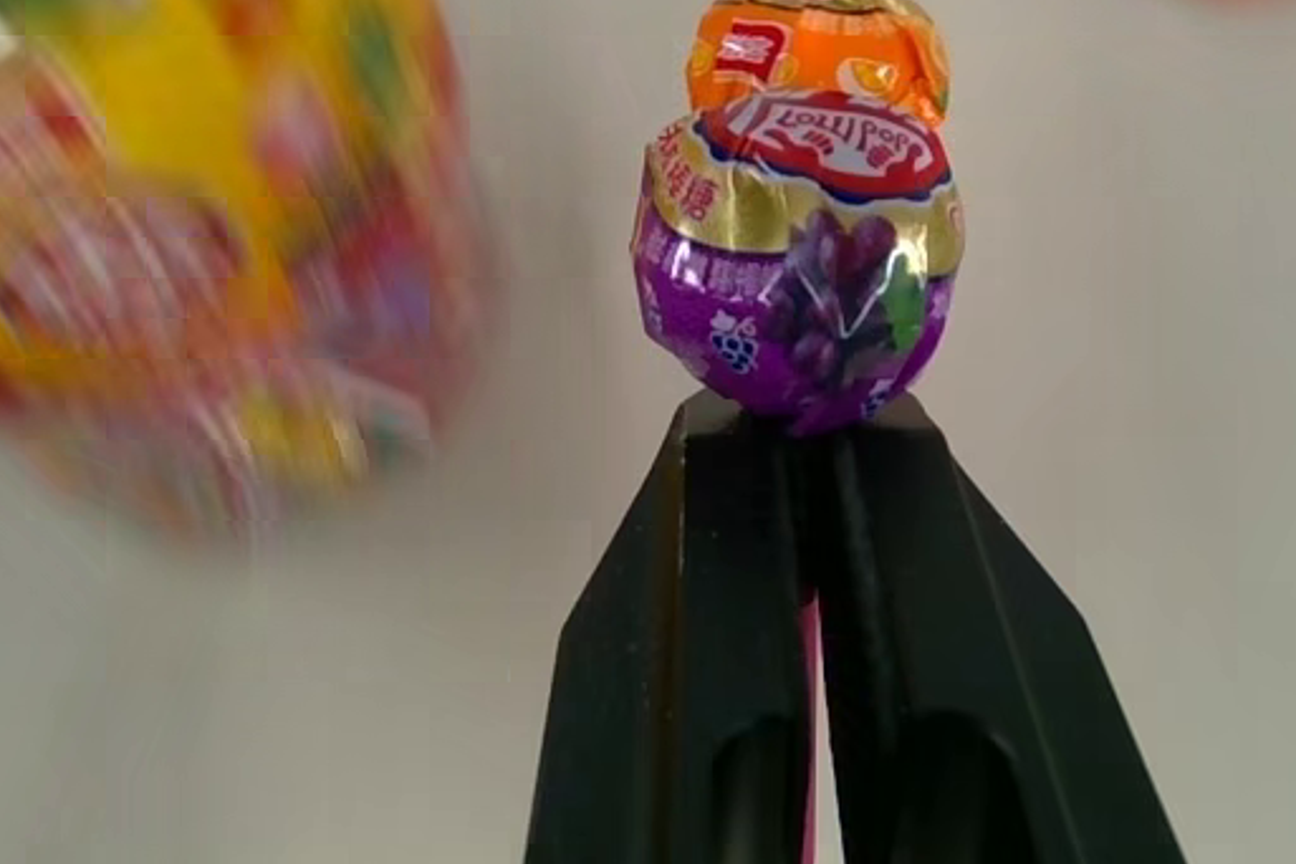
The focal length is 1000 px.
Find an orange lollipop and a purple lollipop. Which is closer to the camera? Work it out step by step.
Orange lollipop: pixel (819, 36), depth: about 10.8 cm
Purple lollipop: pixel (799, 253), depth: about 7.5 cm
Compare the depths: 7.5 < 10.8
Closer to the camera: purple lollipop
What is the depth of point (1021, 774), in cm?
5.7
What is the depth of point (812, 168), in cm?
7.8
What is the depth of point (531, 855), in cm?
5.5
